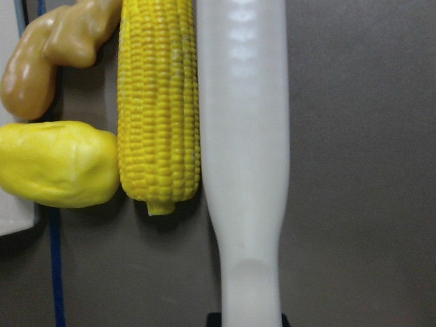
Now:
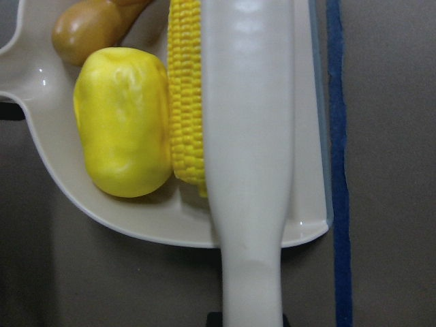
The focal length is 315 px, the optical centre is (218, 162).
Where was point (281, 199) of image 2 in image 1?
moved
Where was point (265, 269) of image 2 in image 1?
moved
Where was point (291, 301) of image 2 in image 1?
[22, 282]
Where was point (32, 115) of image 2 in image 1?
out of view
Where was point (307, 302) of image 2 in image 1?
[32, 283]
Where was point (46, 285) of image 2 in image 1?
out of view
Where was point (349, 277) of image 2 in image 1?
[57, 261]
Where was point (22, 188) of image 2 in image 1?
out of view
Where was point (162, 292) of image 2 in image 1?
out of view
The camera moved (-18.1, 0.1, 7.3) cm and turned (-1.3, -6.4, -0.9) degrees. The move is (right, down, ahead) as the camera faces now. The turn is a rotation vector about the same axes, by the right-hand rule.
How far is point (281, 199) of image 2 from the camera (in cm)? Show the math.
Match in image 1: it moved, so can't triangulate
Depth: about 12.5 cm
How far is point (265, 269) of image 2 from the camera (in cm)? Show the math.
Match in image 1: it moved, so can't triangulate
Depth: about 12.2 cm
